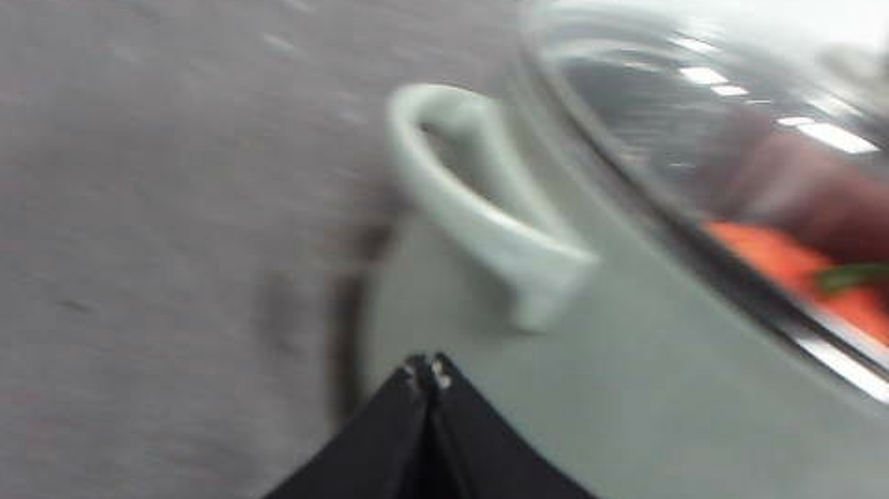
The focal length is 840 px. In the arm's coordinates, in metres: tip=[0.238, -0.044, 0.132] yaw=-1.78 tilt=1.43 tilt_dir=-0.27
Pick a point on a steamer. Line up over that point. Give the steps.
Steamer: pixel (635, 380)
Going straight down, the gripper lands: below the image
Offset right in the image ~ 0.057 m
Offset up in the image ~ 0.052 m
Image right, in the arm's axes = (cos(yaw), sin(yaw)) = (cos(-1.78), sin(-1.78)) = (-0.208, -0.978)
Image up, in the arm's axes = (-sin(yaw), cos(yaw)) = (0.978, -0.208)
Move = offset right * image right + offset up * image up = 0.057 * (-0.208, -0.978) + 0.052 * (0.978, -0.208) = (0.039, -0.067) m
Target = tip + move = (0.238, -0.044) + (0.039, -0.067) = (0.277, -0.111) m
Length of the move = sqrt(0.039**2 + (-0.067)**2) = 0.078 m
Lined up before the move (within 0.02 m)? 0.078 >= 0.02, so no
